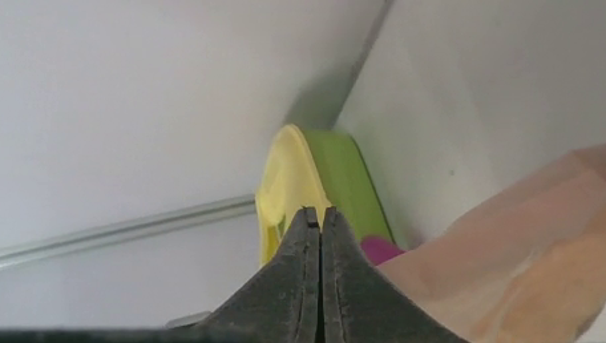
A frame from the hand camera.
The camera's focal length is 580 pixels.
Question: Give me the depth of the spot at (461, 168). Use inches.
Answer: 20.4

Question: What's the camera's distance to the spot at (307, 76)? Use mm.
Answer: 716

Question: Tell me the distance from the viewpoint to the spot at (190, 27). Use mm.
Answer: 561

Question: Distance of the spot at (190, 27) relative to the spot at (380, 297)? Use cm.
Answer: 51.3

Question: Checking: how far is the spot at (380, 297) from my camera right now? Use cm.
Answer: 9.0

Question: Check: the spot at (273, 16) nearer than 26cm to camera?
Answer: no

